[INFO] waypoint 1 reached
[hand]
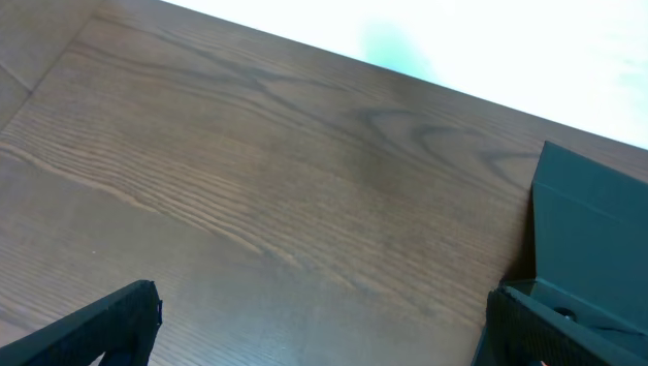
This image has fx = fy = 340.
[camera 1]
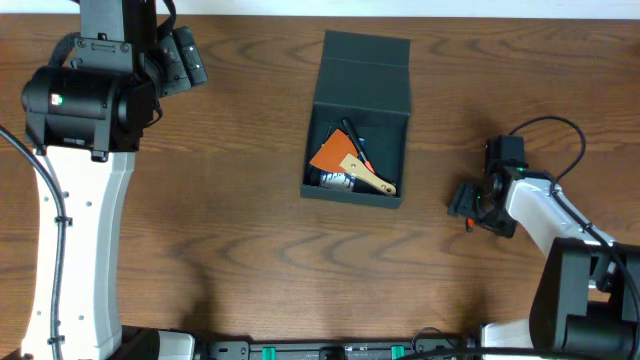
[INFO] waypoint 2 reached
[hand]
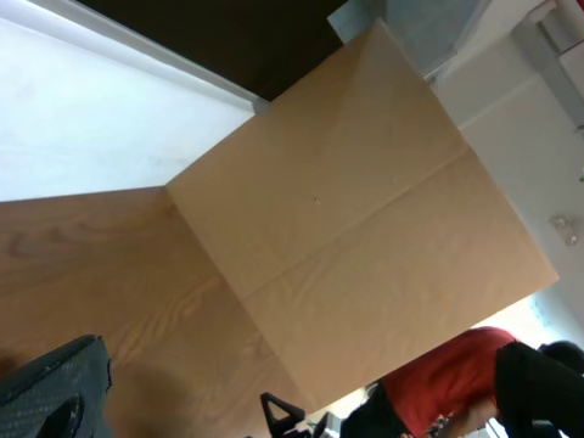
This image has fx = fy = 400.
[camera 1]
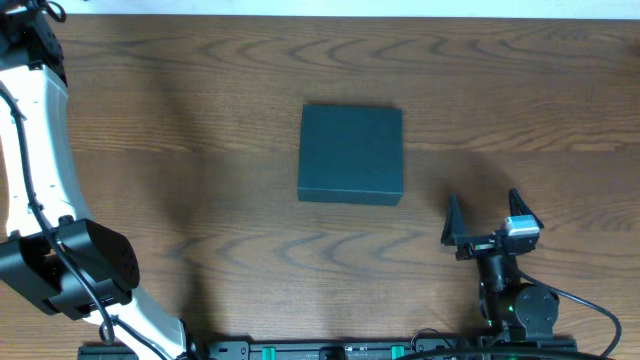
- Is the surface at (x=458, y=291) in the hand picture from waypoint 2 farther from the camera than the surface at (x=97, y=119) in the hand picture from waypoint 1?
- Yes
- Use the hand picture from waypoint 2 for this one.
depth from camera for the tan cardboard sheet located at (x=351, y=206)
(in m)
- 1.086 m
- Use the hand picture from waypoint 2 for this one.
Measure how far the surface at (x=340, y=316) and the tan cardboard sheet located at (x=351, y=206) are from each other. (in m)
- 0.323 m
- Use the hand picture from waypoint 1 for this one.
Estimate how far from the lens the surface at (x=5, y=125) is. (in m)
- 0.522 m
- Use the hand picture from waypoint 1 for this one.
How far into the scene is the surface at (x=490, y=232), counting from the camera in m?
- 0.474 m
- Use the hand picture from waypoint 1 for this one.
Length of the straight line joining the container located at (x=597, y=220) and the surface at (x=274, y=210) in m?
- 0.458 m
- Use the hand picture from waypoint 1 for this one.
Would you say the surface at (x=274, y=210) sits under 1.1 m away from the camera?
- Yes
